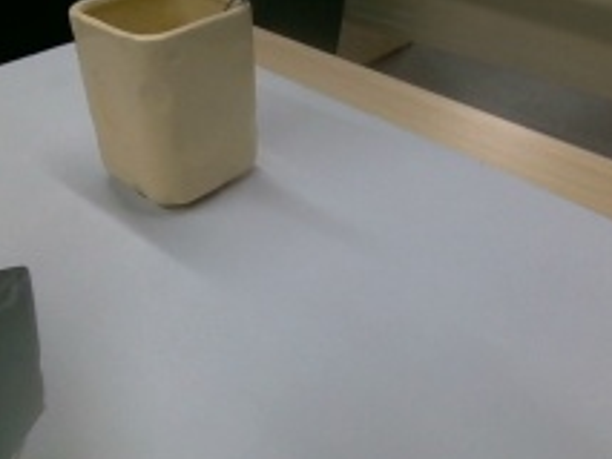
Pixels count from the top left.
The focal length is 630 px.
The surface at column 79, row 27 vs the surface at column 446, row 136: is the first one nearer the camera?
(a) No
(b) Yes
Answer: b
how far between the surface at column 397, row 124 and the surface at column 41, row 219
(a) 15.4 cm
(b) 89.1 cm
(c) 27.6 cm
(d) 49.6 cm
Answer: c
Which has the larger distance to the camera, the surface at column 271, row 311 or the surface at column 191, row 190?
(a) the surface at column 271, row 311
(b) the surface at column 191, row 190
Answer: b
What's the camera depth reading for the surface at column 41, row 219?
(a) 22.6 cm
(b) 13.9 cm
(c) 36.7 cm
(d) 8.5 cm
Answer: c
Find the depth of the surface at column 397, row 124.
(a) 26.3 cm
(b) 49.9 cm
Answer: b
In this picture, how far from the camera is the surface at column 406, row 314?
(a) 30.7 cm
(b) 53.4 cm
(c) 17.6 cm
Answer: a
